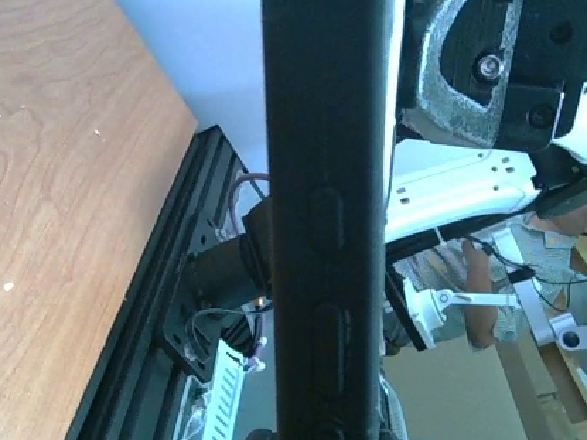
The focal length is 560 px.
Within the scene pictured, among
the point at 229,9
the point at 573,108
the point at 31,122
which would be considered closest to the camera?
the point at 573,108

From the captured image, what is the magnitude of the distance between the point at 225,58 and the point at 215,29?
38 millimetres

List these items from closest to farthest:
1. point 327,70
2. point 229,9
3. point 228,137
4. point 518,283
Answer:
point 327,70 < point 229,9 < point 228,137 < point 518,283

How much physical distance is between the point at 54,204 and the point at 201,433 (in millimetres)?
211

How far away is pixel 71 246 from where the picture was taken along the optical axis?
1.335 feet

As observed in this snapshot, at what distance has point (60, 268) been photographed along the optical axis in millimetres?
386

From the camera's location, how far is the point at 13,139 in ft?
1.32

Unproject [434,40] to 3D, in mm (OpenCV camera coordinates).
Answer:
(28, -35, 111)

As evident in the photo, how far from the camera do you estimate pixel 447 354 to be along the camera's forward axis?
347.9 centimetres

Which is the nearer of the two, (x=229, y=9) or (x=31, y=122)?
(x=31, y=122)

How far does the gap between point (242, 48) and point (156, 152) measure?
214 mm

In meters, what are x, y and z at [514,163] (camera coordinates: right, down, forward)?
(0.200, -0.051, 0.499)

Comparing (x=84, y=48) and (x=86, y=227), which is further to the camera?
(x=84, y=48)

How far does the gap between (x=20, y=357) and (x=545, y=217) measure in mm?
436

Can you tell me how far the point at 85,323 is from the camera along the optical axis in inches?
15.15

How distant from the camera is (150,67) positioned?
2.213 feet

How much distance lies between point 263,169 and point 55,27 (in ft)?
1.18

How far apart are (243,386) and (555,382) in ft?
11.62

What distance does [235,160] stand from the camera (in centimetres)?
79.2

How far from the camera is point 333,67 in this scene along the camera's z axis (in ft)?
0.18

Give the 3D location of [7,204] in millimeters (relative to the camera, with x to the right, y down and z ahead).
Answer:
(-187, -10, 369)

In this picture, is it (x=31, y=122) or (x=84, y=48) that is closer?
(x=31, y=122)

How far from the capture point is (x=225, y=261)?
507 mm
